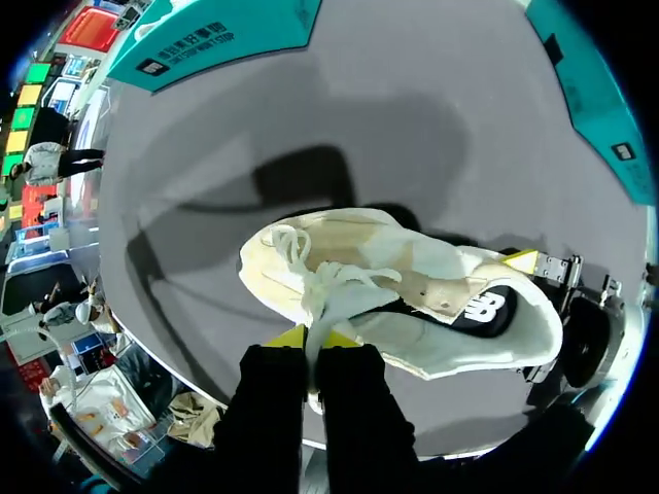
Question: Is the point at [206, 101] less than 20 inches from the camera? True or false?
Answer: true

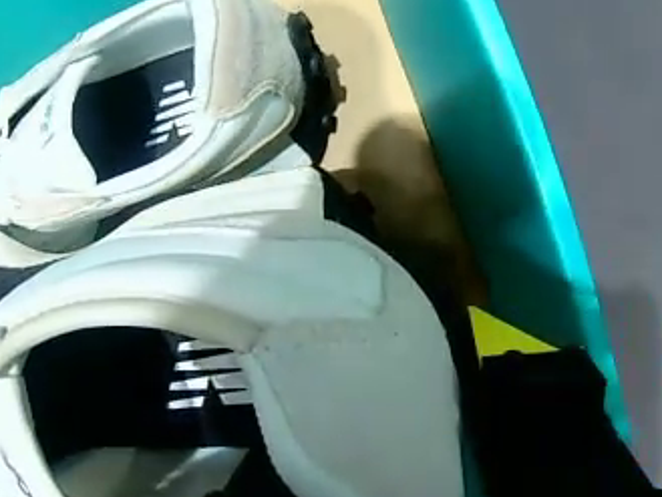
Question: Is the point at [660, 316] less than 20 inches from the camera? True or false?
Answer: true

